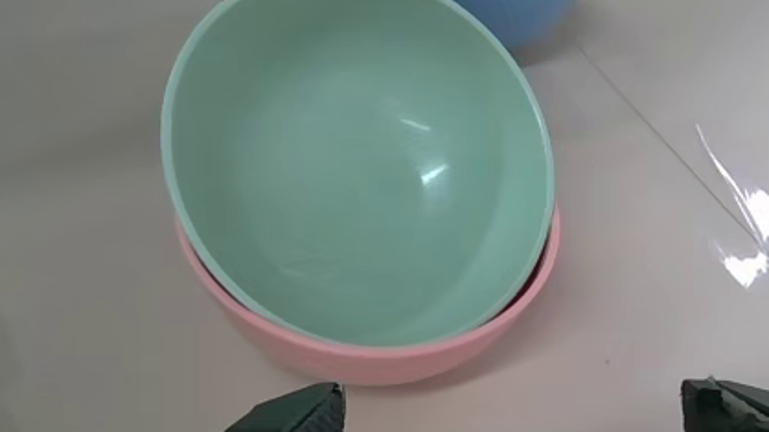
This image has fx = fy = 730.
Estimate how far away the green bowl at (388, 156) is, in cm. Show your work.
Real span ~ 13.3 cm
Endpoints: (164, 156), (550, 156)
Span in the image = 550 - 164 = 386 px
Depth = focal length * real span / span in the image = 730 * 13.3 / 386 = 25.2 cm
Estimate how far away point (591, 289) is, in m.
0.317
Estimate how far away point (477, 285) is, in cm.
26.9
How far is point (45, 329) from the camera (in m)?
0.265
